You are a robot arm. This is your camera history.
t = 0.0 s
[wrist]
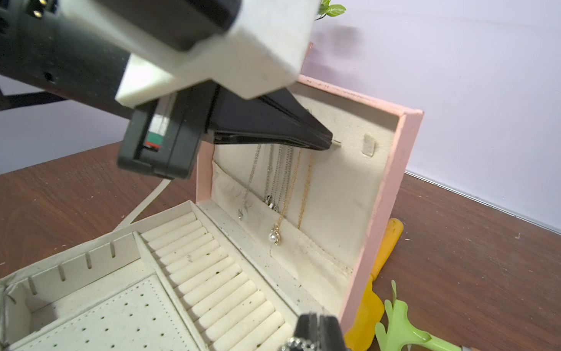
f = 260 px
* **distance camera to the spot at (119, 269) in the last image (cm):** 30.2
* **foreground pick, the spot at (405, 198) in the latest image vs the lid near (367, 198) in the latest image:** lid near (367, 198) in the latest image
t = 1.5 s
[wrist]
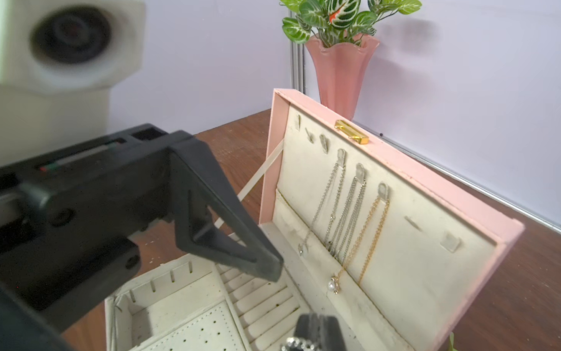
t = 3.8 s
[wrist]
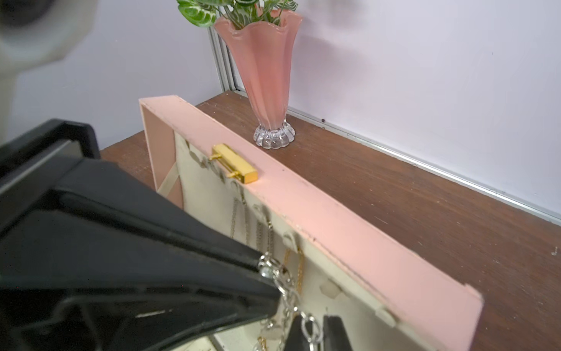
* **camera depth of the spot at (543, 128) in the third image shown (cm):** 33.7
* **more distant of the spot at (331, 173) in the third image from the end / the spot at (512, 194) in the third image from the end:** spot at (512, 194) in the third image from the end
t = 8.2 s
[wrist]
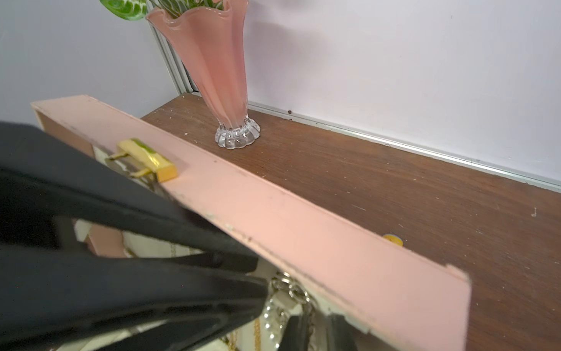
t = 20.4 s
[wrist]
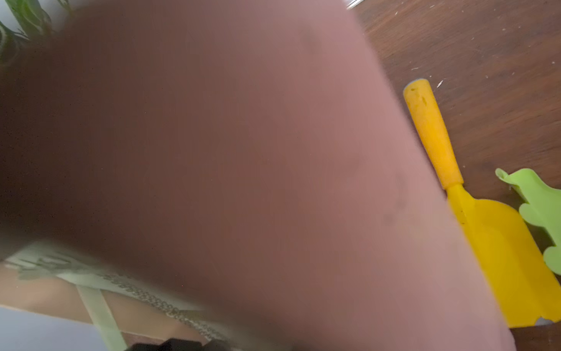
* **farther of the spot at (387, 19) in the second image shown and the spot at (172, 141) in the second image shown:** spot at (387, 19) in the second image shown
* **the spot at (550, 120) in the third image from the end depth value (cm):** 32.8
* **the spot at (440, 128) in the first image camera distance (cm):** 49.7
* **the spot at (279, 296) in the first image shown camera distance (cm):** 22.8
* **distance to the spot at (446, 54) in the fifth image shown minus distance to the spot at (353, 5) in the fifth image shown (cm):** -13.5
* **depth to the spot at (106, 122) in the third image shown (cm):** 63.2
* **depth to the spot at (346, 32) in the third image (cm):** 47.9
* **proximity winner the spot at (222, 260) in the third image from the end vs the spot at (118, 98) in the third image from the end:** spot at (222, 260) in the third image from the end
